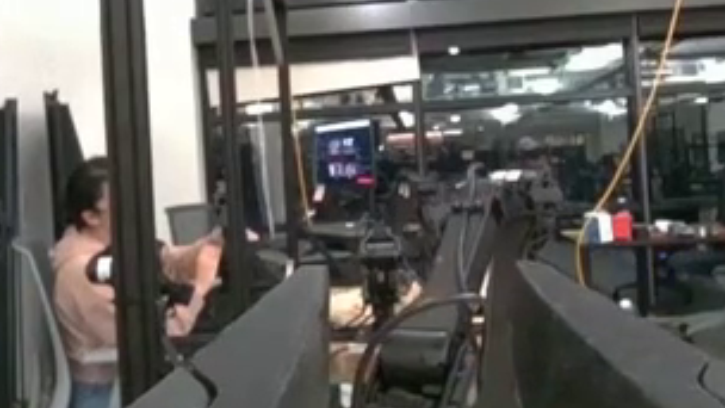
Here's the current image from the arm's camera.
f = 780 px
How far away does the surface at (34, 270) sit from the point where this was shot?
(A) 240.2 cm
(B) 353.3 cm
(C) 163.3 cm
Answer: (B)
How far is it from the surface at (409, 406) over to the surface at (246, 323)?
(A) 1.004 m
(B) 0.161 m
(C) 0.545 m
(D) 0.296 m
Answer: (C)
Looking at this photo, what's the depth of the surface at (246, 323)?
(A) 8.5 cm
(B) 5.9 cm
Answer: (A)
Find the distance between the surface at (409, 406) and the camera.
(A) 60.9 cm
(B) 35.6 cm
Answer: (A)
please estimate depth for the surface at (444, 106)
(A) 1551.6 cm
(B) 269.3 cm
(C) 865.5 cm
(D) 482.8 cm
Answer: (D)
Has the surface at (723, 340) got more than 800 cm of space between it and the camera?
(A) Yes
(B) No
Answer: (B)
